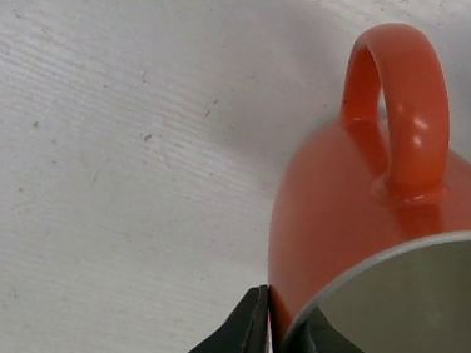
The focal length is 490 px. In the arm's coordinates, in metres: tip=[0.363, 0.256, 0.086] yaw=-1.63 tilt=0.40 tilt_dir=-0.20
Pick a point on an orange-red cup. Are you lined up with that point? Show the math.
Orange-red cup: pixel (395, 239)
Going straight down, the gripper lands at: (277, 278)
Offset right in the picture ≈ 0.022 m
Offset up in the picture ≈ 0.035 m
Picture right, in the arm's axes = (cos(yaw), sin(yaw)) = (cos(-1.63), sin(-1.63)) = (-0.059, -0.998)
Picture up, in the arm's axes = (-sin(yaw), cos(yaw)) = (0.998, -0.059)
Move = offset right × picture right + offset up × picture up = 0.022 × (-0.059, -0.998) + 0.035 × (0.998, -0.059) = (0.034, -0.024) m
New position = tip + move = (0.363, 0.256) + (0.034, -0.024) = (0.397, 0.232) m
Distance to move = √(0.034² + (-0.024)²) = 0.042 m
Lined up (within 0.02 m)? 0.042 ≥ 0.02, so no
